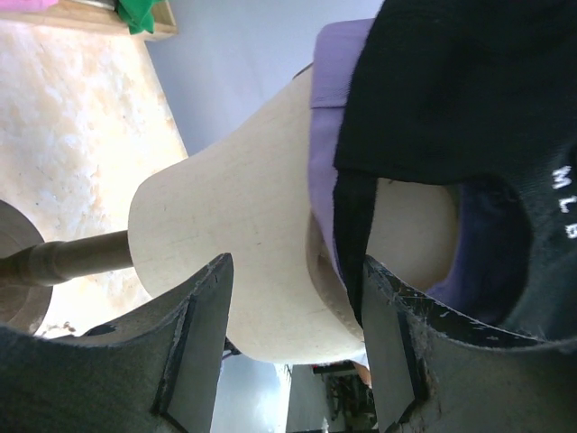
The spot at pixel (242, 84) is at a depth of 0.756 m.
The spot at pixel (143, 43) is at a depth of 0.670 m.
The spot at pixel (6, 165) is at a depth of 0.360 m.
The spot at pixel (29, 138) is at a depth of 0.391 m.
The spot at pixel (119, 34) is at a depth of 0.569 m.
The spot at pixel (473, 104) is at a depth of 0.129 m.
